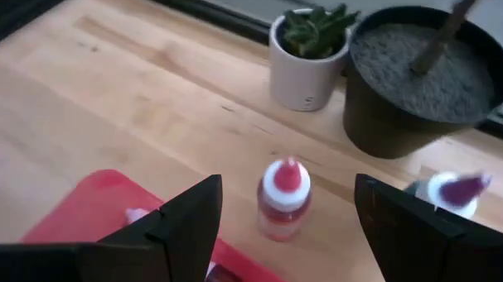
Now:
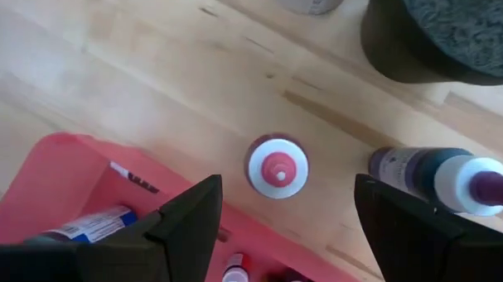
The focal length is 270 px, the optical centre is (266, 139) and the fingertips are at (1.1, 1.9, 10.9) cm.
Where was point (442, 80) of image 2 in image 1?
[413, 149]
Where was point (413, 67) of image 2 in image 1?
[387, 135]
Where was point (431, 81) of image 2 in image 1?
[405, 152]
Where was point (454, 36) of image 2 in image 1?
[404, 105]
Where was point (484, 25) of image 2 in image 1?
[421, 98]
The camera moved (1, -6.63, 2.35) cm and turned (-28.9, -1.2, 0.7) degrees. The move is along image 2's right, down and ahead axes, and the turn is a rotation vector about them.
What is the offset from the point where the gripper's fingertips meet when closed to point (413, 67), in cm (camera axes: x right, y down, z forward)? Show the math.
Match in image 1: (387, 135)
Lens distortion: small
Without the rotation = (387, 135) rotated by (28.9, 1.2, -0.7) degrees = (412, -18)
Parallax in y = -18 - 67 = -85 px
Pixels from centre = -18 - 139 = -157 px
Depth = (focal length * move down - pixels from centre * move ahead) / parallax = (270 * (-6.63) - (-157) * 2.35) / (-85) = (-1790.1 - (-368.95)) / (-85) = -1421.15 / (-85) = 16.7 cm
Right of the camera = (x - centre x) * depth / focal length = (413 - 266) * 16.7 / 270 = 9.1 cm
Down from the camera = (y - centre y) * depth / focal length = (67 - 139) * 16.7 / 270 = -4.5 cm
From the fingertips = (right, down, depth) - fingertips = (9.1, -4.5, 16.7) - (1.1, 1.9, 10.9) = (8.0, -6.4, 5.8) cm
Between the fingers? no
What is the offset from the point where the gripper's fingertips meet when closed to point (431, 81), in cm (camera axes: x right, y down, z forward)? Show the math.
Match in image 1: (405, 152)
Lens distortion: small
Without the rotation = (405, 152) rotated by (28.9, 1.2, -0.7) degrees = (428, 4)
Parallax in y = 4 - 81 = -77 px
Pixels from centre = 4 - 139 = -135 px
Depth = (focal length * move down - pixels from centre * move ahead) / parallax = (270 * (-6.63) - (-135) * 2.35) / (-77) = (-1790.1 - (-317.25)) / (-77) = -1472.85 / (-77) = 19.1 cm
Right of the camera = (x - centre x) * depth / focal length = (431 - 266) * 19.1 / 270 = 11.7 cm
Down from the camera = (y - centre y) * depth / focal length = (81 - 139) * 19.1 / 270 = -4.1 cm
From the fingertips = (right, down, depth) - fingertips = (11.7, -4.1, 19.1) - (1.1, 1.9, 10.9) = (10.6, -6.0, 8.2) cm
Between the fingers? no
